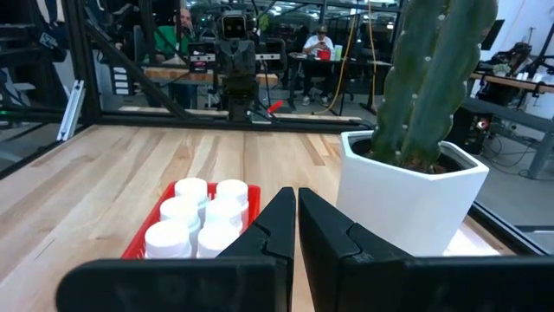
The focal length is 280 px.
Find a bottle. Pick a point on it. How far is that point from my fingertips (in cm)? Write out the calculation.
Where the fingertips would meet: pixel (302, 202), depth ≈ 10.9 cm
Bottle: pixel (166, 237), depth ≈ 23.7 cm
Ahead = object depth - fingertip depth = 23.7 - 10.9 = 12.8 cm
Right of the fingertips ≈ -10.2 cm
Down from the fingertips ≈ 5.1 cm
Distance = √(ahead² + right² + down²) = √(12.8² + (-10.2)² + 5.1²) = 17.1 cm
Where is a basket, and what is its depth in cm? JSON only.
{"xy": [137, 250], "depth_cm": 24.6}
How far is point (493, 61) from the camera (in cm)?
346.2
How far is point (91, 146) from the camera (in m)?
0.575
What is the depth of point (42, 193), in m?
0.406
